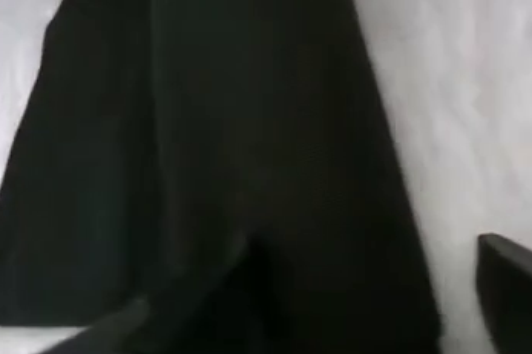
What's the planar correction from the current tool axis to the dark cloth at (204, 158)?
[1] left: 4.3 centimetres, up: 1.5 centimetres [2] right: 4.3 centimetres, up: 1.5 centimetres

[1] left: 4.3 centimetres, up: 1.5 centimetres

